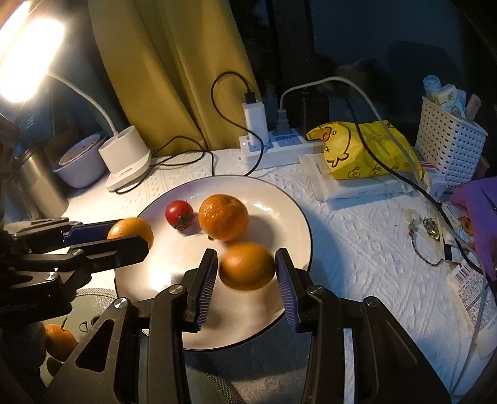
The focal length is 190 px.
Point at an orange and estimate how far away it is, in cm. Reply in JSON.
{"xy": [223, 216], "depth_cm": 15.3}
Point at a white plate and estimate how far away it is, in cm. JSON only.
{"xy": [239, 314], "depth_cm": 12.3}
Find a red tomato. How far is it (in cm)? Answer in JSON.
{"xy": [180, 215], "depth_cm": 18.1}
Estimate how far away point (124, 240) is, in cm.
10.0
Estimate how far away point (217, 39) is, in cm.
18.1
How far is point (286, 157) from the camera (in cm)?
25.5
